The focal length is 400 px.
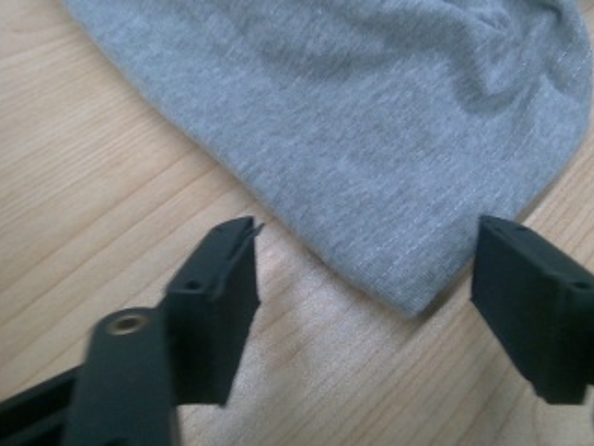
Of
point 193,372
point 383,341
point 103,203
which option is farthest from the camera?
point 103,203

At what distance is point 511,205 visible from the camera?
10.4 cm

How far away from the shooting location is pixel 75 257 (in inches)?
5.27

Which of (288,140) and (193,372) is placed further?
(288,140)

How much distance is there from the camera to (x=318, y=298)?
119mm

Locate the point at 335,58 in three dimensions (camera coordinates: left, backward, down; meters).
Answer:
(-0.013, -0.131, -0.054)

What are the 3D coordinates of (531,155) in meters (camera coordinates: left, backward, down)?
(-0.074, -0.121, -0.021)

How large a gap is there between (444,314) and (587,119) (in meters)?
0.082

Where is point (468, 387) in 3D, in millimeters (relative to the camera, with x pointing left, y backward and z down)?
(-46, -105, 44)

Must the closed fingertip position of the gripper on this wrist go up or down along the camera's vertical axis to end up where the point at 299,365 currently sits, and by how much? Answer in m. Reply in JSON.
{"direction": "down", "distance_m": 0.032}

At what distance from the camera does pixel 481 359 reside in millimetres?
107

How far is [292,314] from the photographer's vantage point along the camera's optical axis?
118 millimetres

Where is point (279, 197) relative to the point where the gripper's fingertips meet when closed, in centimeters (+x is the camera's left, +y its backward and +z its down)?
(2.2, -1.1, -1.5)

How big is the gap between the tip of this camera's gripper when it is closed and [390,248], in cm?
0.9

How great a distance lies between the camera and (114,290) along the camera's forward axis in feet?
0.419

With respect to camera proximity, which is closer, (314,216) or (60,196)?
(314,216)

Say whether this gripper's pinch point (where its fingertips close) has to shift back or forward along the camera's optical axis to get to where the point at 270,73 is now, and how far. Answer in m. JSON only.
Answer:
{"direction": "forward", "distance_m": 0.028}

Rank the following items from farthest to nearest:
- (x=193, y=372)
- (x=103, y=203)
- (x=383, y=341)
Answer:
(x=103, y=203) > (x=383, y=341) > (x=193, y=372)

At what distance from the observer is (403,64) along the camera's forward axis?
13.0 cm

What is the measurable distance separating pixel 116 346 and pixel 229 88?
101 mm

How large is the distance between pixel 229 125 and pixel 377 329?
0.079 m

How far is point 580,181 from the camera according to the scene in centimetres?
12.0

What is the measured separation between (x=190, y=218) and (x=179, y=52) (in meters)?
0.060

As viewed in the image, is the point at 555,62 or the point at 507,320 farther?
the point at 555,62

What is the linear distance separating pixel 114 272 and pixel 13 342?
0.114 feet

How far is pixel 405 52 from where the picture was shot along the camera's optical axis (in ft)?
0.424

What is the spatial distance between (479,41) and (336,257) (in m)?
0.082
